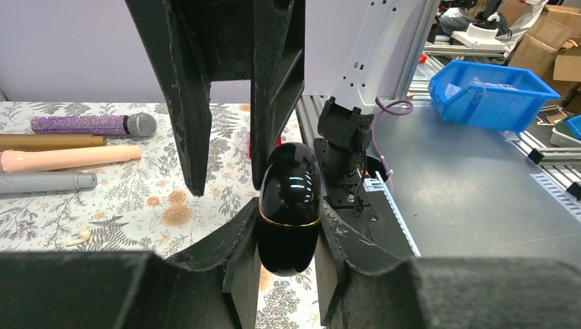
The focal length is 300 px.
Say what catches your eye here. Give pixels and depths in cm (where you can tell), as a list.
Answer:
- flower-printed tablecloth (171,206): 49.2 cm
- thin gold band (289,225)

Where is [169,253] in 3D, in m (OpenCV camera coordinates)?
(-0.178, 0.125, 0.427)

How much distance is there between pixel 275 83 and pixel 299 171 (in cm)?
4.8

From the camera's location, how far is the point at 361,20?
71.3 centimetres

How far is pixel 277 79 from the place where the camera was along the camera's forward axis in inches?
5.44

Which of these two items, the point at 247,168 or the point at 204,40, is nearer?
the point at 204,40

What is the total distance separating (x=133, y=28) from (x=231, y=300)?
2.510ft

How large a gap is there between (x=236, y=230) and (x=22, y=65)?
87.8 centimetres

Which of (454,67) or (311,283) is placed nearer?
(311,283)

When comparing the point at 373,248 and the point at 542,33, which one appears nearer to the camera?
the point at 373,248

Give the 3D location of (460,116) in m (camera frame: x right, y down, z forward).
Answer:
(0.429, -0.131, 0.743)

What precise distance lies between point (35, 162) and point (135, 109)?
0.252 metres

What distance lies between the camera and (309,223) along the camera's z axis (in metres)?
0.103

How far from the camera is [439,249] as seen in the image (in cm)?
46.2

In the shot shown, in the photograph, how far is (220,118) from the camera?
70.7 centimetres

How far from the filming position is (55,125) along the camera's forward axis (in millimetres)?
590

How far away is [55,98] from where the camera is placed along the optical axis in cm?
73.4

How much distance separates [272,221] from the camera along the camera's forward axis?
10.4 cm
